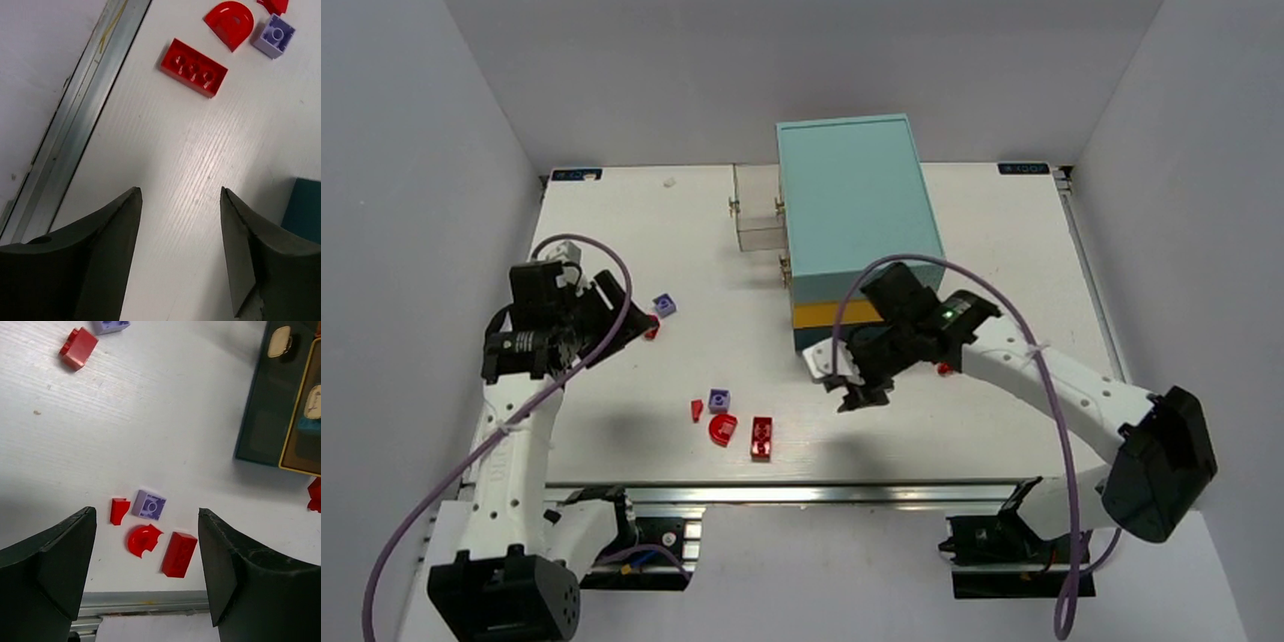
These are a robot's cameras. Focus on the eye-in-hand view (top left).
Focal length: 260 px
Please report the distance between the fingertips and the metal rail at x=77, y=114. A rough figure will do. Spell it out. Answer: one hundred eighty millimetres
